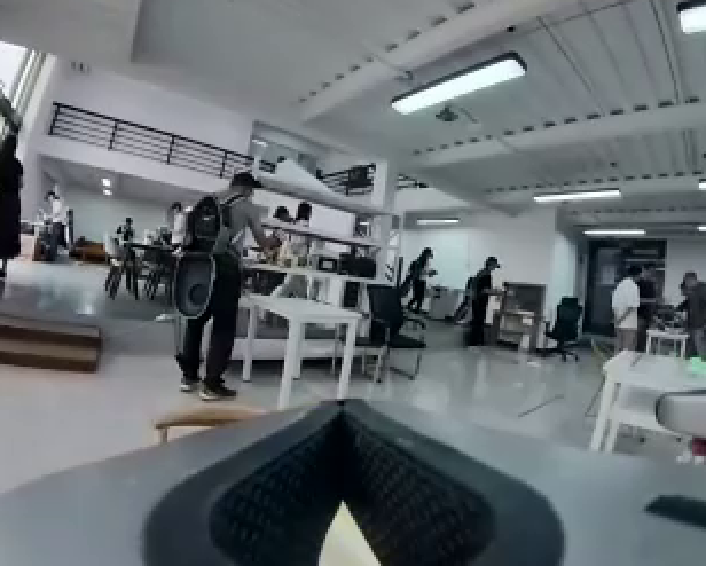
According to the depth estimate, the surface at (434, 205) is 553 centimetres from the camera.
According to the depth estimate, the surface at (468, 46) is 228 centimetres from the camera.
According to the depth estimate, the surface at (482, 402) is 329 centimetres from the camera.
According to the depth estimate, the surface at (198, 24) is 225 centimetres from the camera.
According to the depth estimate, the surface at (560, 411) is 314 centimetres from the camera.
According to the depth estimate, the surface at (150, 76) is 272 centimetres from the camera.
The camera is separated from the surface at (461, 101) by 316 centimetres.
